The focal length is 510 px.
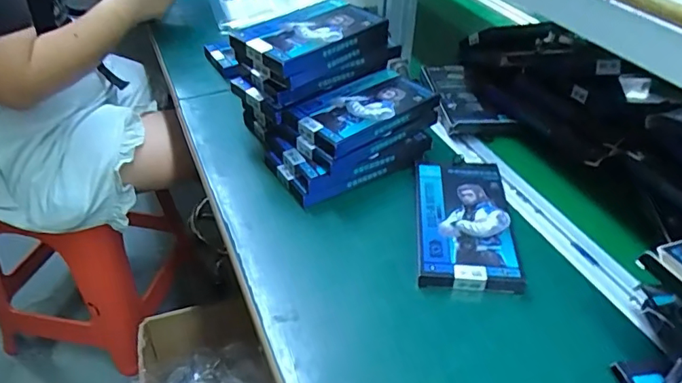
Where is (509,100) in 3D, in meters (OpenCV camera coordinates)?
(0.226, -0.122, 0.690)

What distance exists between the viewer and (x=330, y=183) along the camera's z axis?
1.813ft

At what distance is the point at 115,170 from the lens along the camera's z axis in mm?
859

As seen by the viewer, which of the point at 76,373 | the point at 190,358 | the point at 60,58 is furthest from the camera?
the point at 76,373

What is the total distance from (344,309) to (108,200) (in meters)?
0.584

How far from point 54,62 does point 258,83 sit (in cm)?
39.2

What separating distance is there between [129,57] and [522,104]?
0.813 m

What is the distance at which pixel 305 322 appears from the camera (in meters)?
0.446

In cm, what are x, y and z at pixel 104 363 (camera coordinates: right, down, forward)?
(-55.6, 40.6, 121.0)

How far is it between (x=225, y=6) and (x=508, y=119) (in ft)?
2.300

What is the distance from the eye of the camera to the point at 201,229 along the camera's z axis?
1.477 meters

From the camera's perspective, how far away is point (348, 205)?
556 millimetres

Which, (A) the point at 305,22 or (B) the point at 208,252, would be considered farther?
(B) the point at 208,252

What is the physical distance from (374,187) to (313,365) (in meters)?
0.225

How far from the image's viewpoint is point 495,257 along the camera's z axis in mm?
480

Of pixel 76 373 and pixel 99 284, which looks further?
pixel 76 373

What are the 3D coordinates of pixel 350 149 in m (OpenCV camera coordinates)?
(0.010, -0.045, 0.547)

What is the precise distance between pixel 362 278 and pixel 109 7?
2.515 feet

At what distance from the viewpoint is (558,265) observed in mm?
475

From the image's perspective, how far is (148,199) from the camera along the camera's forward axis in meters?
1.369

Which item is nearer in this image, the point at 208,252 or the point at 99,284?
the point at 99,284

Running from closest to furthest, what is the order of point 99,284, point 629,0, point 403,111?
point 629,0 < point 403,111 < point 99,284

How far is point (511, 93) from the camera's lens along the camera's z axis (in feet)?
2.258
